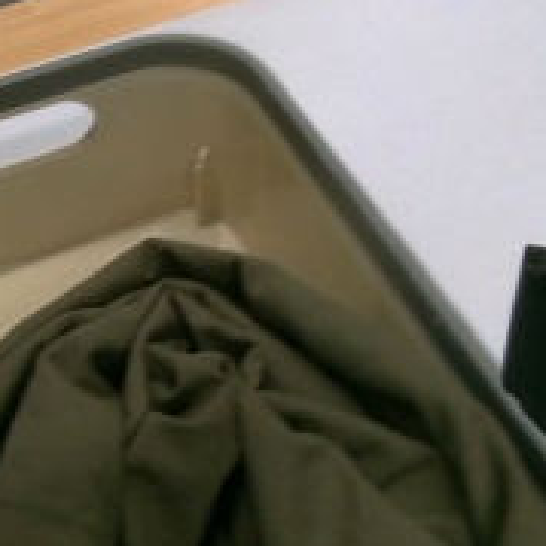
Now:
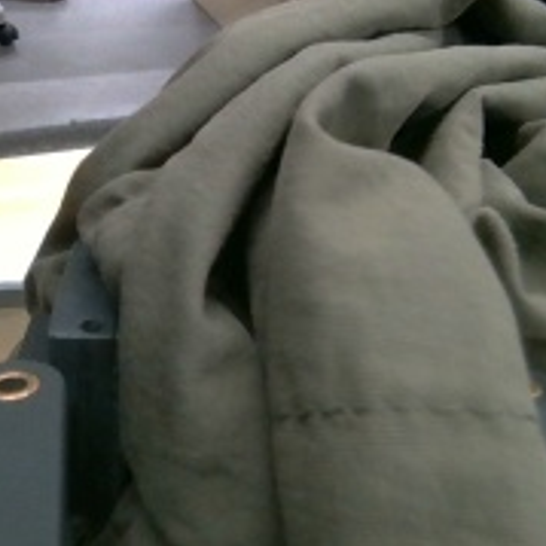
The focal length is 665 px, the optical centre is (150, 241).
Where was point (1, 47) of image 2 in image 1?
out of view
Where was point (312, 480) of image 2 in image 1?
on the gripper
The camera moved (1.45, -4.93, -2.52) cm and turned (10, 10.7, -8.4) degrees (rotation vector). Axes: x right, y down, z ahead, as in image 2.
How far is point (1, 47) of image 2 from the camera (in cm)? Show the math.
In image 1: out of view, so can't triangulate
Estimated depth ≈ 177.8 cm
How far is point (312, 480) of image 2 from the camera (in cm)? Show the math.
In image 1: it moves with the camera, so can't triangulate
Estimated depth ≈ 5.9 cm
